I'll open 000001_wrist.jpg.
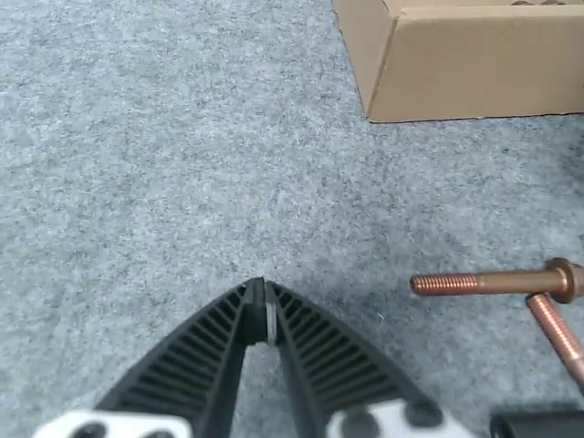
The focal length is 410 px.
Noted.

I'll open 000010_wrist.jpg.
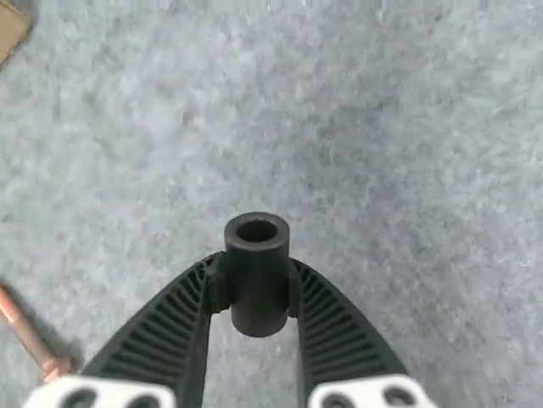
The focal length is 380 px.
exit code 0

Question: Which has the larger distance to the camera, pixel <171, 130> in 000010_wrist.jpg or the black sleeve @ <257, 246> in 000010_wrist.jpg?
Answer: Pixel <171, 130> in 000010_wrist.jpg is more distant.

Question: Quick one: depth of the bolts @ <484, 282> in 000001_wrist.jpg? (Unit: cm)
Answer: 15.5 cm, roughly.

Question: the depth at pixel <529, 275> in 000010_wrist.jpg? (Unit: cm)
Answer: Its depth is about 18.6 cm.

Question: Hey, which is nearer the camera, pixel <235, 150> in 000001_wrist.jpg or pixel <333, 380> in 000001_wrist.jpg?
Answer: Pretty sure it's pixel <333, 380> in 000001_wrist.jpg.

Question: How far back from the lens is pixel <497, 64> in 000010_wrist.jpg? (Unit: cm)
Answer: That's 19.8 cm.

